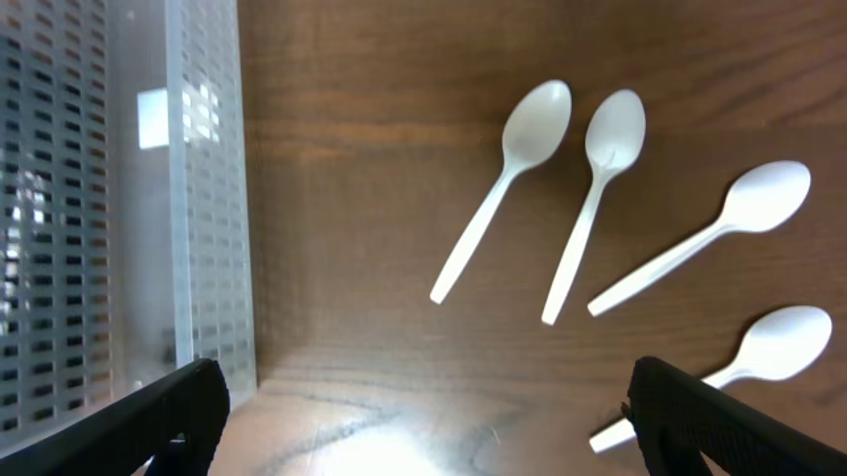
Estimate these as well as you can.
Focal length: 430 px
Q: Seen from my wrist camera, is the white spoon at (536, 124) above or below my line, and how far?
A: 2.0 centimeters up.
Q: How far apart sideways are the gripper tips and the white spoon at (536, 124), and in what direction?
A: 7.7 centimeters to the right.
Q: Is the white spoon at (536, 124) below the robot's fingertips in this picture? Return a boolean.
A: False.
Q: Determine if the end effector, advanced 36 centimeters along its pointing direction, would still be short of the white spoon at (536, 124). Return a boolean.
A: False
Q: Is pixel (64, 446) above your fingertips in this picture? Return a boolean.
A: False.
